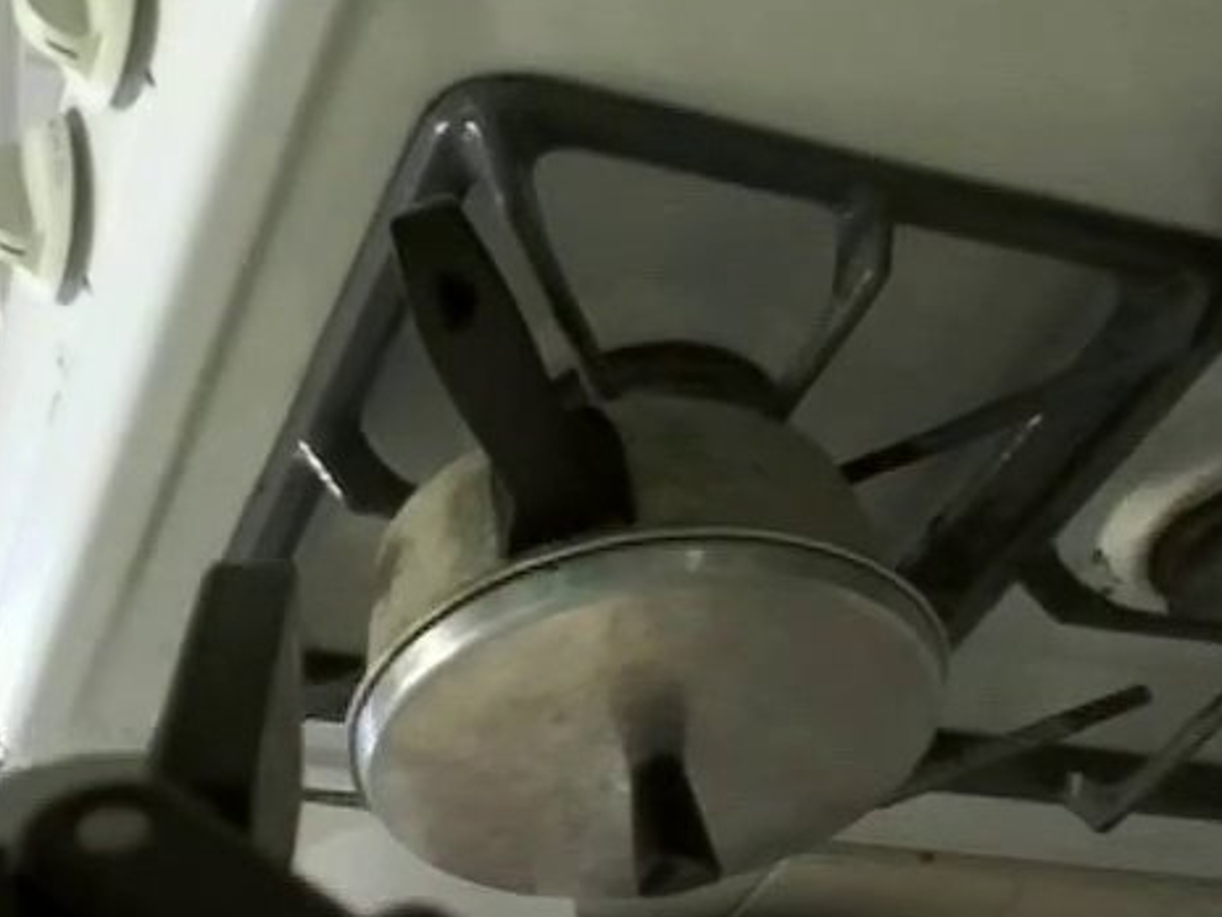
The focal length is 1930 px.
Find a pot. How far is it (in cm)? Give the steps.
Position in the image: (657, 649)
Edges: (383, 538), (903, 581)
Size in the image = sqrt((903 - 383)**2 + (581 - 538)**2) = 522 px
True size ~ 13.3 cm
Distance from the camera = focal length * true size / size in the image = 1930 * 13.3 / 522 = 49.2 cm
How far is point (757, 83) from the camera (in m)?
0.472
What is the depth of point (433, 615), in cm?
46.6
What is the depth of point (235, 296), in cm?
49.5
